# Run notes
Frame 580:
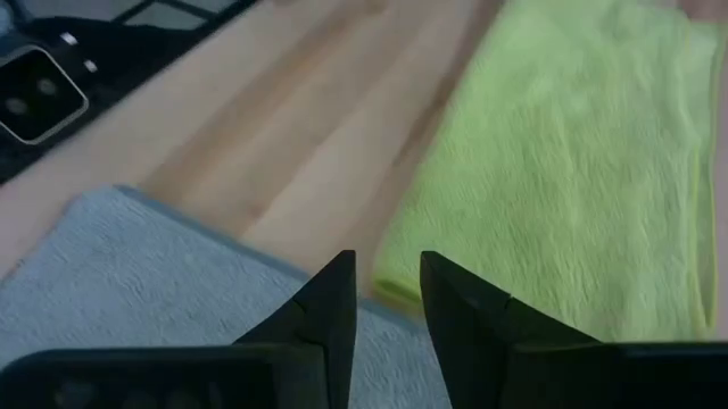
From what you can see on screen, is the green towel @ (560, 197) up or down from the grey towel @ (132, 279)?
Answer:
Up
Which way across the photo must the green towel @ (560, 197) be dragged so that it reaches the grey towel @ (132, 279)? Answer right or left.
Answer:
Left
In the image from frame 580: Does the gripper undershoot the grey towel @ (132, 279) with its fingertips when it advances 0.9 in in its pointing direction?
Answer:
Yes
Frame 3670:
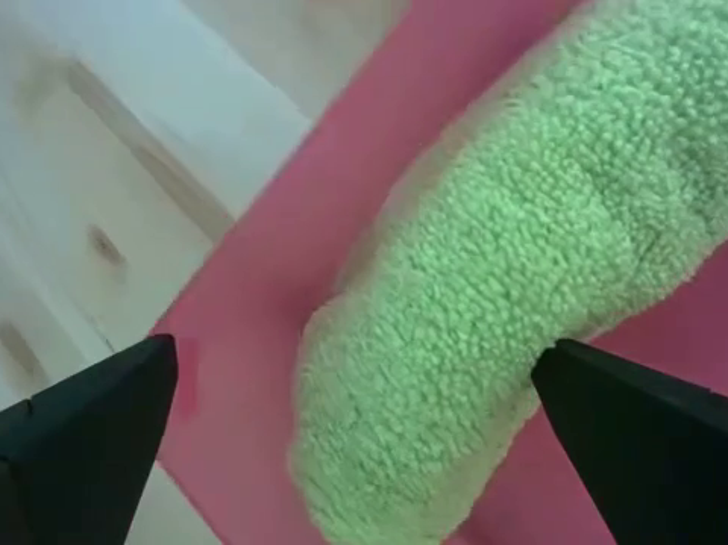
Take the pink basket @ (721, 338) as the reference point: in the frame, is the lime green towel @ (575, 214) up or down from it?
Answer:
Up
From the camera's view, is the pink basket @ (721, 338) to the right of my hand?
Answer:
Yes
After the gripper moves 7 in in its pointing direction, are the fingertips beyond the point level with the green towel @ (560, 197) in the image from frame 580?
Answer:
Yes
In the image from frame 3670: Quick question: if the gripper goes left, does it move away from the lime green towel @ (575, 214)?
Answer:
Yes
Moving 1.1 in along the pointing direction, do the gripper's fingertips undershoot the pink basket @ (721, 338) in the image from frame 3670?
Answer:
No
